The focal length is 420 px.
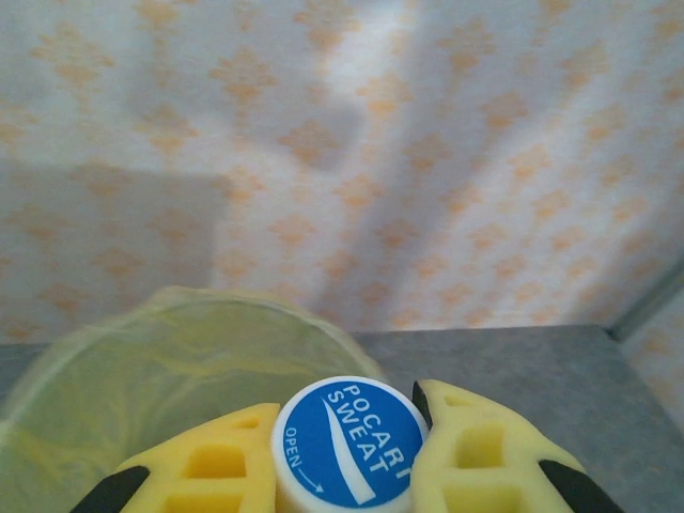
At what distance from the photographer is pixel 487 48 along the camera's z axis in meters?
0.417

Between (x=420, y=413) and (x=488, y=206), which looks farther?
(x=488, y=206)

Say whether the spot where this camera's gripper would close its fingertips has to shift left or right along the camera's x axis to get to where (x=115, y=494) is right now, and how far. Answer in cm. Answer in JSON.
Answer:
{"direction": "left", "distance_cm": 3.1}

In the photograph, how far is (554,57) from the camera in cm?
43.6

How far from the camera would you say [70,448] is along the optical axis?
1.039ft

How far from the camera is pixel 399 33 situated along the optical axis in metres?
0.392

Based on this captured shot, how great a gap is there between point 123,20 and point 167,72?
0.050 m

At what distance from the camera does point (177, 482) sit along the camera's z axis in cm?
5.9

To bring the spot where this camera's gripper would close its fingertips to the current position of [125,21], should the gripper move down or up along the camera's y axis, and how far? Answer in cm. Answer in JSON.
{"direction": "up", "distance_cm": 23.1}

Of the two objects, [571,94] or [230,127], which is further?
[571,94]

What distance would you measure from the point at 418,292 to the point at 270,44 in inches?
16.93

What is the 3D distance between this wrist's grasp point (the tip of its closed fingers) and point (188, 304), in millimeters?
283

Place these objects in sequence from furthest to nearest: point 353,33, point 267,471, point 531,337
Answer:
point 531,337 → point 353,33 → point 267,471

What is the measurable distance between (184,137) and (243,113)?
0.214ft

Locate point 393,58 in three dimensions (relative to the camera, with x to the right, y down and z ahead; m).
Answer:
(0.055, -0.194, 0.407)

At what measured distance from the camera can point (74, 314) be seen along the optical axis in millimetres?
569

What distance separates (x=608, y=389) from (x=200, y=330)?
2.374 ft

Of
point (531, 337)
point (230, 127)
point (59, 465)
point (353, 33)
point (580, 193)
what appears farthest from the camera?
point (531, 337)

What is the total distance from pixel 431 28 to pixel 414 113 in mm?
85

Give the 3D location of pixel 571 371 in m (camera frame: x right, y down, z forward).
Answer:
(0.421, 0.205, 0.749)

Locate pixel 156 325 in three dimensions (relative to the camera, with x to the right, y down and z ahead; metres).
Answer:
(-0.146, 0.055, 0.338)

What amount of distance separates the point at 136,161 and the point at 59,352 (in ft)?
0.717

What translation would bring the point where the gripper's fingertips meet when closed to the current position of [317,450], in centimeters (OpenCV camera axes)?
(-0.4, -0.3, -2.5)

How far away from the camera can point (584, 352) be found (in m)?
0.788

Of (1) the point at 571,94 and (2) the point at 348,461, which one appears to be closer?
(2) the point at 348,461

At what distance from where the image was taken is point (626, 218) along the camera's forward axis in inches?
25.24

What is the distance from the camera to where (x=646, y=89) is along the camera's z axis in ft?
1.586
